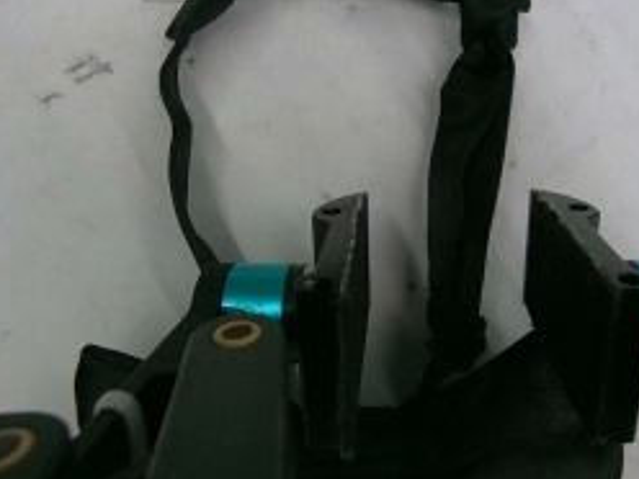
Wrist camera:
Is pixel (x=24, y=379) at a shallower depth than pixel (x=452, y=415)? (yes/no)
No

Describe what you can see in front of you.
A black fabric item with strap-like parts lies on a pale, slightly marked surface. My dark gripper is in the foreground, with two flat black jaws held apart and a shiny teal band beside the left one.

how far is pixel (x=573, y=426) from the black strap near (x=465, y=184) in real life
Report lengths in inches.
2.0in

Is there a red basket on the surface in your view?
No, there isn't one.

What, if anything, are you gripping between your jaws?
Nothing appears to be gripped.

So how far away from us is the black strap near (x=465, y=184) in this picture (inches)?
4.4in

